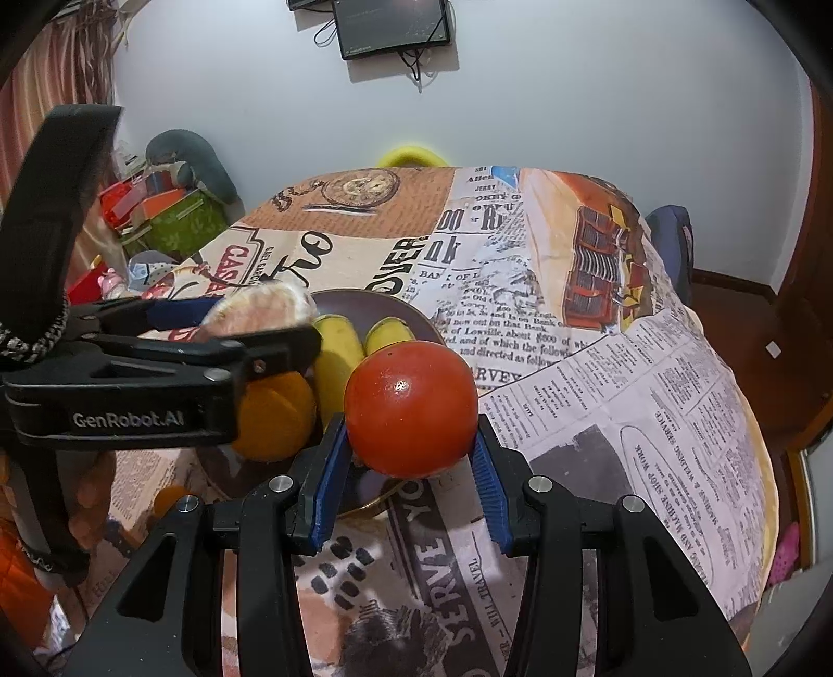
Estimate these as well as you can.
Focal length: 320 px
Side to side, the width of the tomato at x=412, y=398 is about 4.4 cm.
